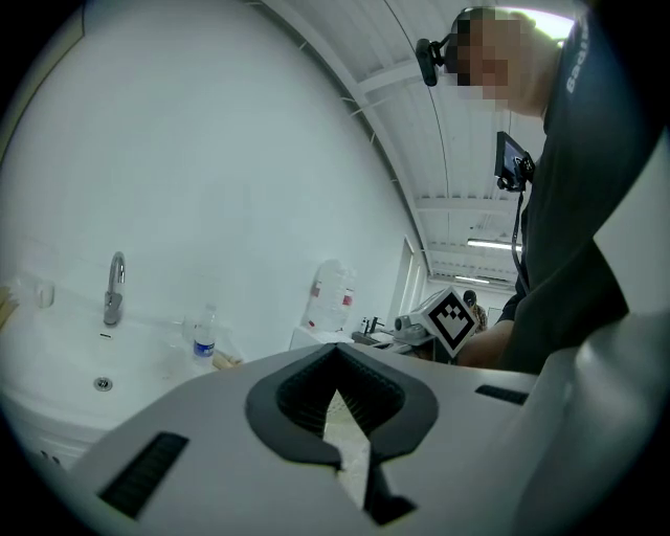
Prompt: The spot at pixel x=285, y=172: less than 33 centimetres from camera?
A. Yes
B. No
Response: B

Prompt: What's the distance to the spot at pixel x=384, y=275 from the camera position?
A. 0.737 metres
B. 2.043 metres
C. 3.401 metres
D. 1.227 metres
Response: B

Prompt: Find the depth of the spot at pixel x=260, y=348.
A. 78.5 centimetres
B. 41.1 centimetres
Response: A

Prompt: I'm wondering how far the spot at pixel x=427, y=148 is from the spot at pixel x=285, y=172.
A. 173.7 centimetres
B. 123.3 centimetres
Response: A

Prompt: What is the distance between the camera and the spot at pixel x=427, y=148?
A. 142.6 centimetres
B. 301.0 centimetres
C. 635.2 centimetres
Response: A

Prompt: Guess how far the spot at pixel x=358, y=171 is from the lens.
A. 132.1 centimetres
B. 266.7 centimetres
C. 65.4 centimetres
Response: A

